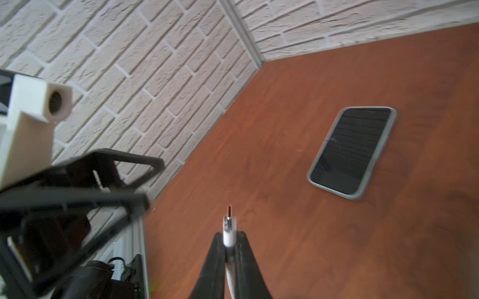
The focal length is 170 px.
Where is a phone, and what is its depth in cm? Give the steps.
Location: (358, 135)
Edge pixels: (331, 192), (370, 106)
Span in the image = √((370 − 331)² + (192 − 106)²) = 94 px
Physical span ≈ 15.5 cm
Depth = focal length × physical span / span in the image = 170 × 15.5 / 94 = 28.0 cm
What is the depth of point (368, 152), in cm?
24.5
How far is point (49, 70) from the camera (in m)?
0.432
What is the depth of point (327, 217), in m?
0.237
